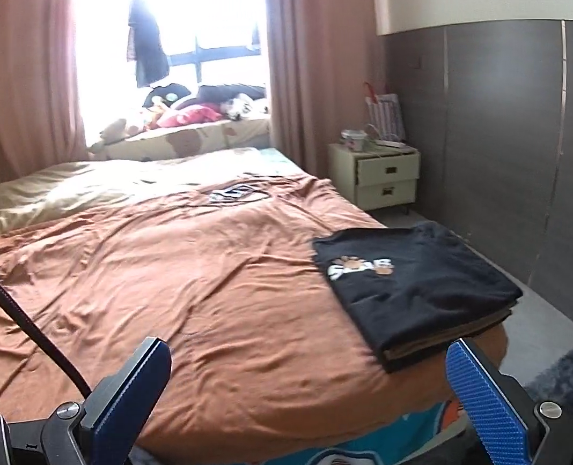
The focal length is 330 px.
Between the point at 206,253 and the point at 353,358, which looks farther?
the point at 206,253

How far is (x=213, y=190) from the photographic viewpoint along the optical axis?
1119mm

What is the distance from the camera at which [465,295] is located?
1.435 ft

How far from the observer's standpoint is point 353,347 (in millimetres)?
456

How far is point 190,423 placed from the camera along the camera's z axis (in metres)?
0.365

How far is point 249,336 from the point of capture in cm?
49.6

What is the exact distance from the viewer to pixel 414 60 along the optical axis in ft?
5.789

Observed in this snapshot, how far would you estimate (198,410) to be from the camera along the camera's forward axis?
15.03 inches

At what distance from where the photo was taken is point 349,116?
2.183m

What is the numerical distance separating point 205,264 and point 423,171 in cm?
168.9

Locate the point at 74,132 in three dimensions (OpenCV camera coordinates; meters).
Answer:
(-1.226, -0.578, 1.634)

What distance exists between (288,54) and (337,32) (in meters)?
0.397

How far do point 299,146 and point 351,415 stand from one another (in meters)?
1.955

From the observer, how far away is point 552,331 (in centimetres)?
94.6

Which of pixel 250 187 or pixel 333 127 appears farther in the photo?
pixel 333 127

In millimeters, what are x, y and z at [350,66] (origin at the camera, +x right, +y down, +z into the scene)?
(408, -1122, 2074)

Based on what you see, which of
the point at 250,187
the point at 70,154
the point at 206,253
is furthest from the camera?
the point at 70,154

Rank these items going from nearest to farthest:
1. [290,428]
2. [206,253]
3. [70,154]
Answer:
1. [290,428]
2. [206,253]
3. [70,154]

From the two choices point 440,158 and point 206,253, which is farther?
point 440,158

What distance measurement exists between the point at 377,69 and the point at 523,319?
6.026 ft

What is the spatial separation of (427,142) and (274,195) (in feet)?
4.207

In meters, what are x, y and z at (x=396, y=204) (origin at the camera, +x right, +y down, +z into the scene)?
(0.710, -0.183, 2.139)

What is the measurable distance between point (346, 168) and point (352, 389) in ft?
5.764
